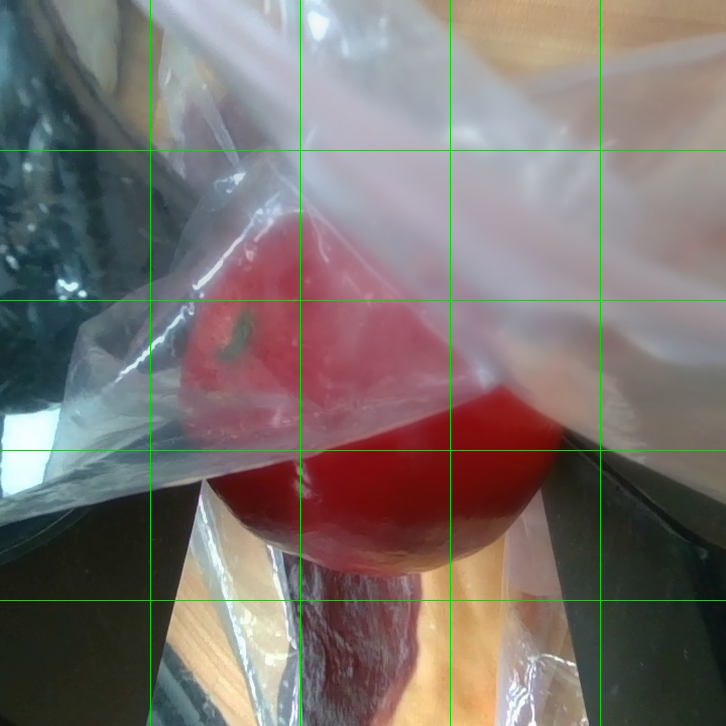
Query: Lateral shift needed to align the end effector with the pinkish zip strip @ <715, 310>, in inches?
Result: right 3.2
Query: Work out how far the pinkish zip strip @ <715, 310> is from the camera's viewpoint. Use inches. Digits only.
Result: 5.9
